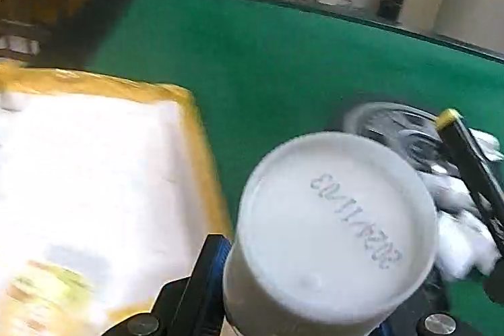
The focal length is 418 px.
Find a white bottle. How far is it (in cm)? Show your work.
Position in the image: (333, 235)
Edge pixels: (234, 233), (427, 277)
Size in pixels = sqrt((427 - 234)**2 + (277 - 233)**2) = 198 px
Real size ~ 3.1 cm
Distance = focal length * real size / size in pixels = 418 * 3.1 / 198 = 6.5 cm
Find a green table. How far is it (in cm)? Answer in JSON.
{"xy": [310, 46], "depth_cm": 61.6}
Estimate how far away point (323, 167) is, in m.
0.069
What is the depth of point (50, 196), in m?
0.266
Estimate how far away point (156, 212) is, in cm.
29.4
